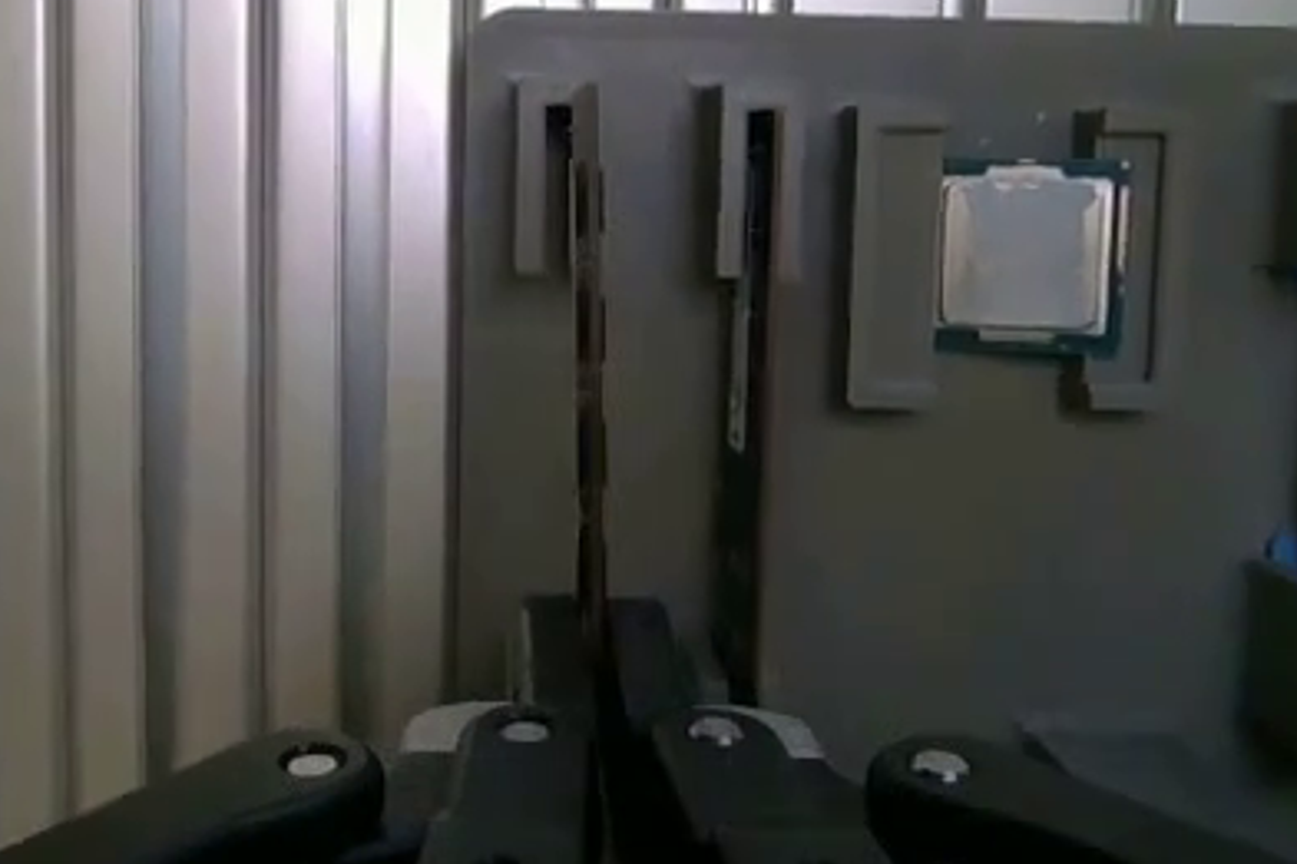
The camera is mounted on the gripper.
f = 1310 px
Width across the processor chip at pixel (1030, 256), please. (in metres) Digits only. 0.033
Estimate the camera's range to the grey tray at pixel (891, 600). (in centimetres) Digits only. 26.2
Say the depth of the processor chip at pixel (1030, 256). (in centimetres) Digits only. 24.8
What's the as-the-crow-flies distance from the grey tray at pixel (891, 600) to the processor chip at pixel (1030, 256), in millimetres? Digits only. 74
